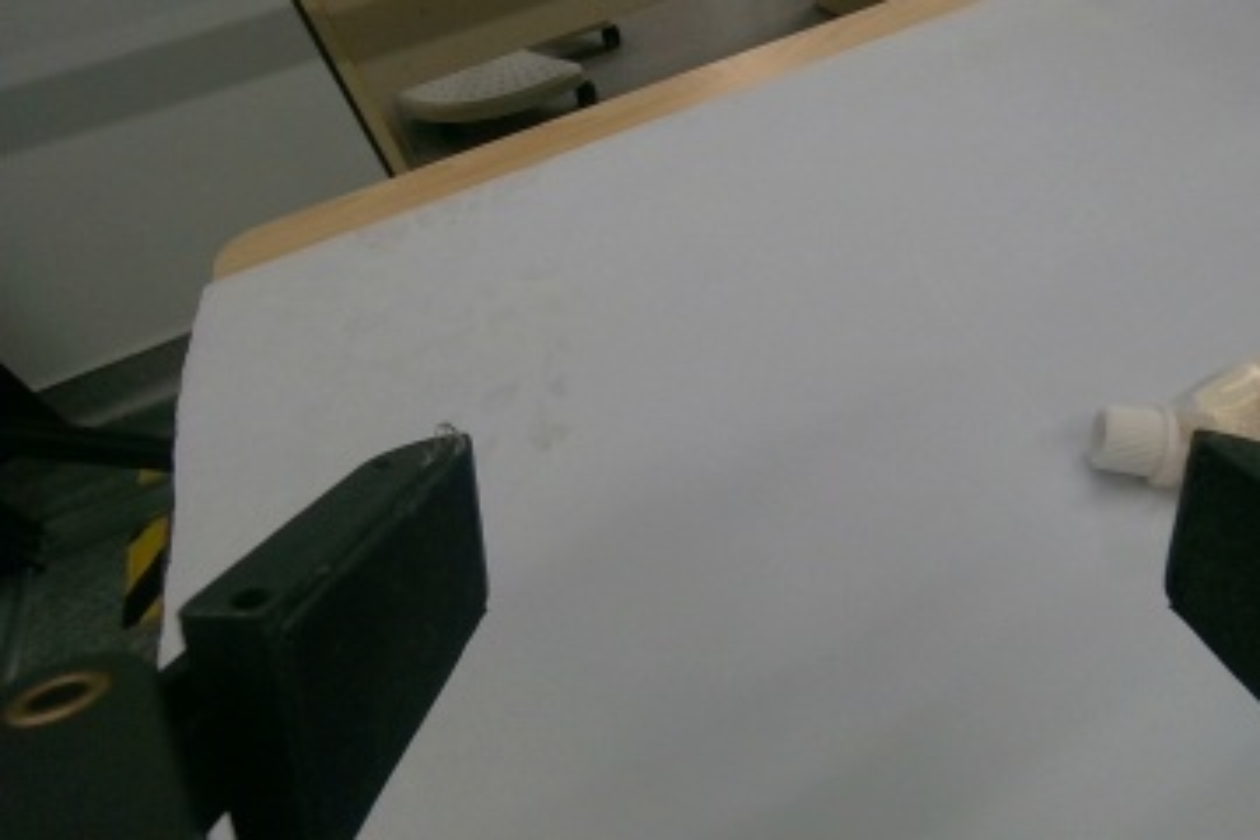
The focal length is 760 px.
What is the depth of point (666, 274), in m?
0.294
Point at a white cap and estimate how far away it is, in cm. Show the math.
Location: (1135, 428)
Endpoints: (1133, 473), (1146, 407)
Size in pixels = √((1146 - 1133)² + (473 - 407)²) = 67 px
Real size ≈ 1.7 cm
Distance from the camera = focal length × real size / size in pixels = 760 × 1.7 / 67 = 19.3 cm
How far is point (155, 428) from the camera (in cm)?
124.4
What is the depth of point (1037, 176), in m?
0.301
